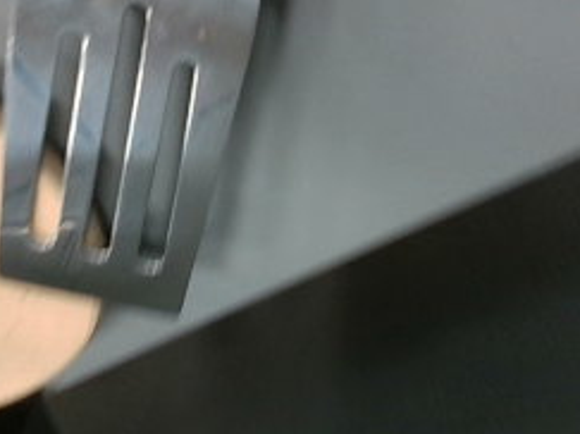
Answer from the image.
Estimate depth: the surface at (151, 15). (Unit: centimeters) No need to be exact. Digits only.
13
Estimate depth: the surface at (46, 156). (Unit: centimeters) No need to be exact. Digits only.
14
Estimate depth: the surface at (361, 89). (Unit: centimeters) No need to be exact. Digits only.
15
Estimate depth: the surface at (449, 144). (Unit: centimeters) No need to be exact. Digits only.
16
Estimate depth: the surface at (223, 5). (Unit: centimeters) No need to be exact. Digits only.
13
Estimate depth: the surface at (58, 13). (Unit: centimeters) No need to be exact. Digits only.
13
